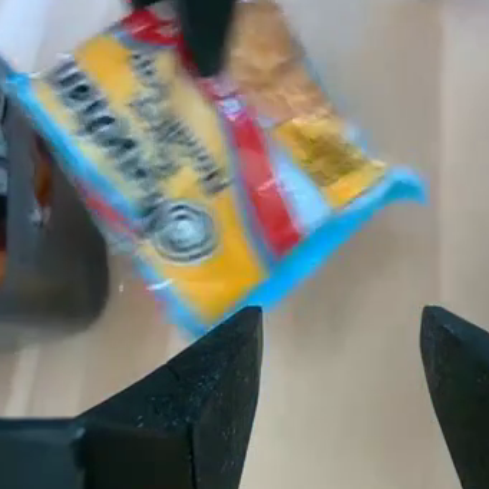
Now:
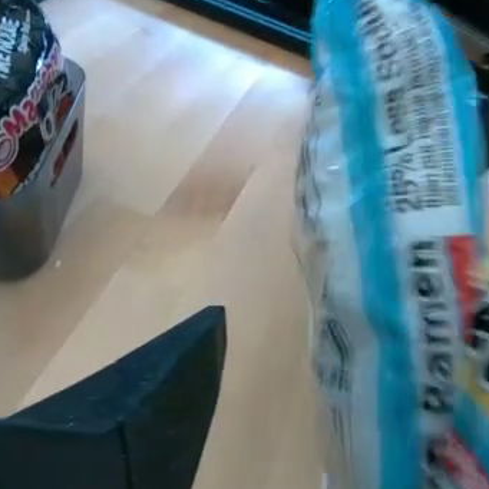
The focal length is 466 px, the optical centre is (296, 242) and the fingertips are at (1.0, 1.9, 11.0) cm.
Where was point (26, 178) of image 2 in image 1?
[6, 244]
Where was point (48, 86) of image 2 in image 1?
out of view
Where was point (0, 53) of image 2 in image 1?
out of view
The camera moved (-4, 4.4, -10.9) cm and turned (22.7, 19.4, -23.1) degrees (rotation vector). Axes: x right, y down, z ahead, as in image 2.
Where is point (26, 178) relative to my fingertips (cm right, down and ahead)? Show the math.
Match in image 1: (6, 244)
Lens distortion: small
With the camera's turn undone = (6, 244) rotated by (-22.7, -19.4, 23.1) degrees = (-308, 263)
Disparity in x = -308 − 26 = -334 px
Pixels from centre = -308 − 296 = -604 px
Depth = (focal length × move right − pixels from centre × move ahead) ÷ disparity = (466 × (-4) − (-604) × (-10.9)) ÷ (-334) = (-1864 − 6583.6) ÷ (-334) = -8447.6 ÷ (-334) = 25.3 cm
Right of the camera = (x − centre x) × depth ÷ focal length = (26 − 296) × 25.3 ÷ 466 = -14.7 cm
Down from the camera = (y − centre y) × depth ÷ focal length = (178 − 242) × 25.3 ÷ 466 = -3.5 cm
From the fingertips = (right, down, depth) − fingertips = (-14.7, -3.5, 25.3) − (1.0, 1.9, 11.0) = (-15.7, -5.4, 14.3) cm
If I closed now, would that point be between the fingertips? no
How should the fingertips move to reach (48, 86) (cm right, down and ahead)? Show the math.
Match in image 1: out of view, so can't triangulate
Depth ≈ 26.2 cm
Right of the camera ≈ -14.1 cm
Down from the camera ≈ -8.9 cm
From the fingertips = (right, down, depth) − fingertips = (-14.1, -8.9, 26.2) − (1.0, 1.9, 11.0) = (-15.1, -10.8, 15.2) cm
If I closed now, would that point be between the fingertips? no
